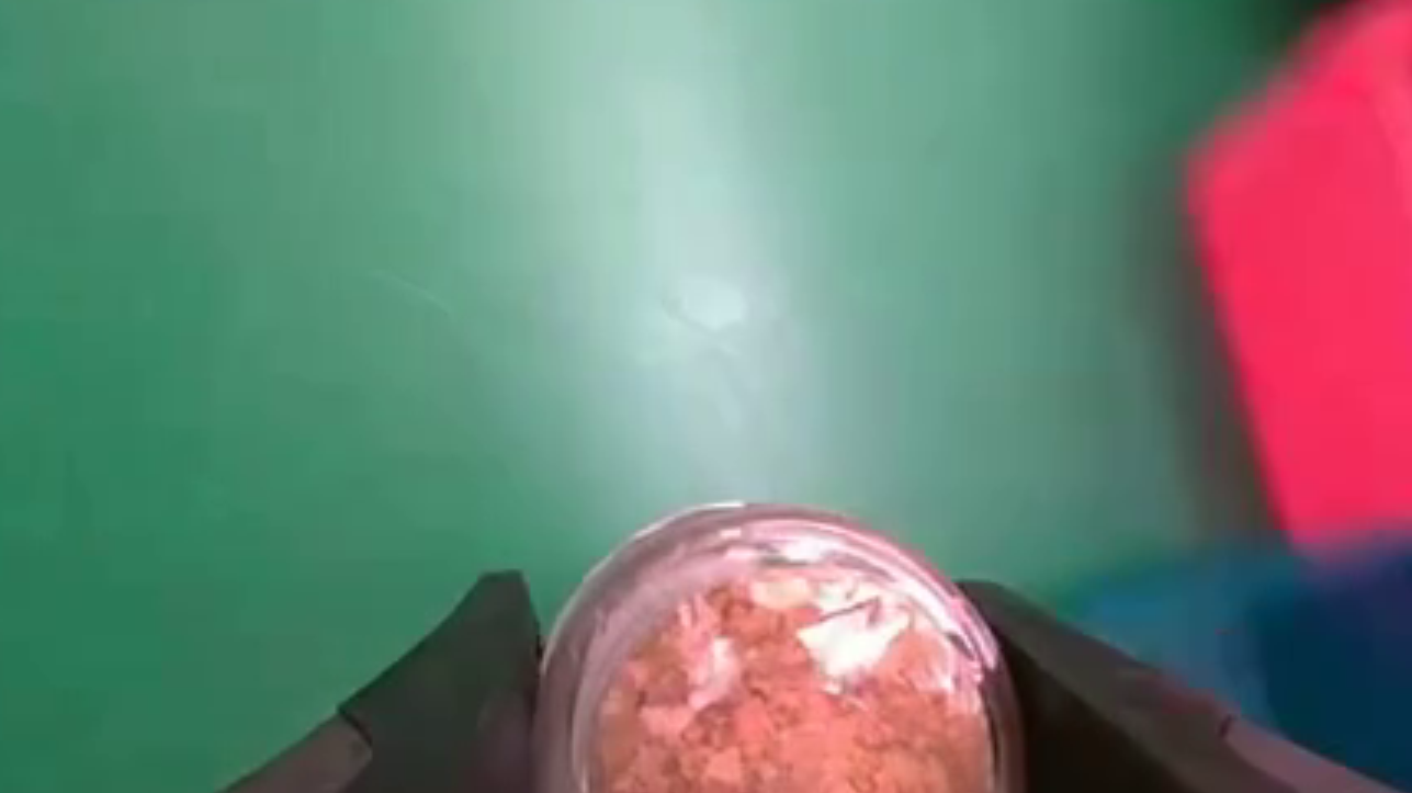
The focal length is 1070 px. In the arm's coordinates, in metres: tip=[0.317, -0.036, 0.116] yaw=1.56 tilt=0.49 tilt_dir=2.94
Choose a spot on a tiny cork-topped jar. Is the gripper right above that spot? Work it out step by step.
Tiny cork-topped jar: pixel (778, 751)
Spot straight below the gripper: (749, 622)
Error right in the image ≈ -0.003 m
Error up in the image ≈ -0.009 m
Image right, in the arm's axes = (cos(yaw), sin(yaw)) = (cos(1.56), sin(1.56)) = (0.011, 1.000)
Image up, in the arm's axes = (-sin(yaw), cos(yaw)) = (-1.000, 0.011)
Move = error right × image right + error up × image up = -0.003 × (0.011, 1.000) + (-0.009) × (-1.000, 0.011) = (0.009, -0.003) m
New position = tip + move = (0.317, -0.036) + (0.009, -0.003) = (0.326, -0.039) m
Length of the move = √(0.009² + (-0.003)²) = 0.009 m
Lined up (within 0.02 m)? 0.009 < 0.02, so yes
